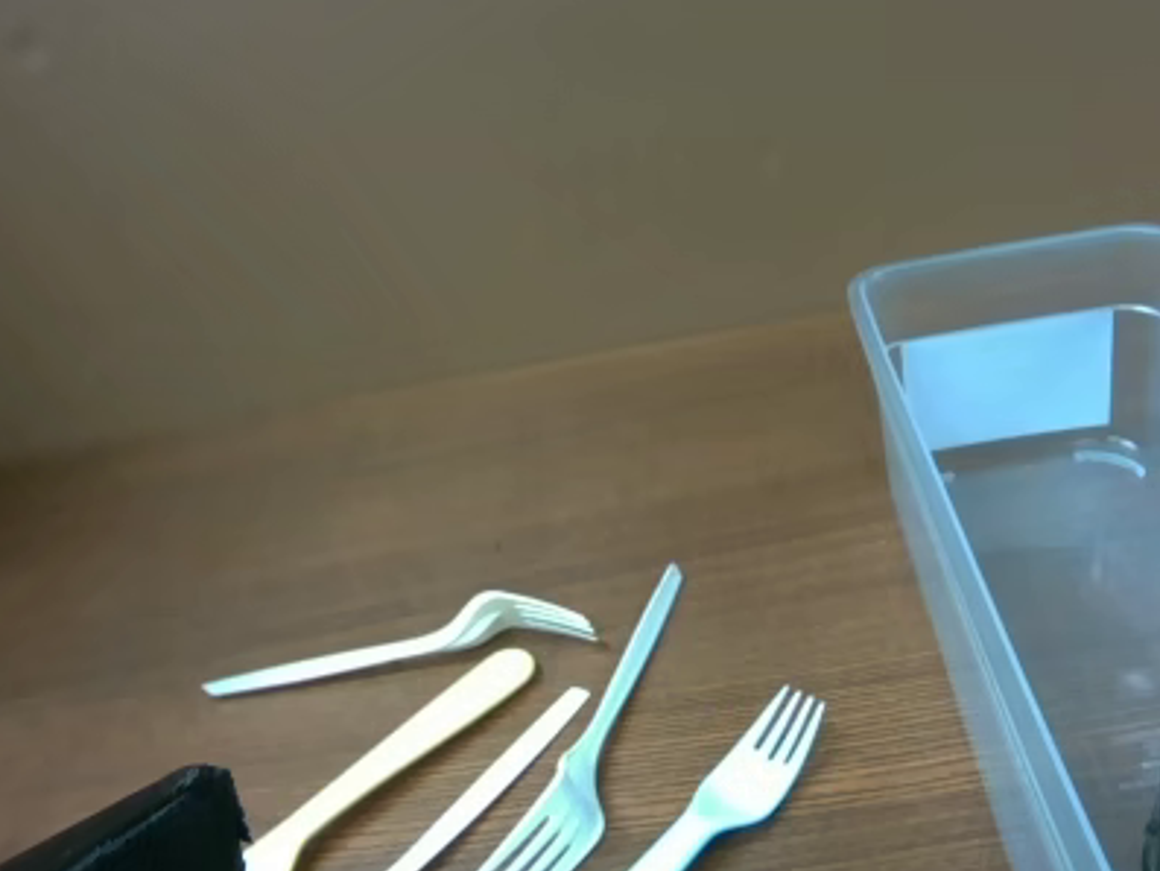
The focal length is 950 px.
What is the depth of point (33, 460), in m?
0.65
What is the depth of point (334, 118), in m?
0.54
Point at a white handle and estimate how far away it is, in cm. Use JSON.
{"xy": [501, 676], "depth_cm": 36.7}
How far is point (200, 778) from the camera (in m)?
0.09
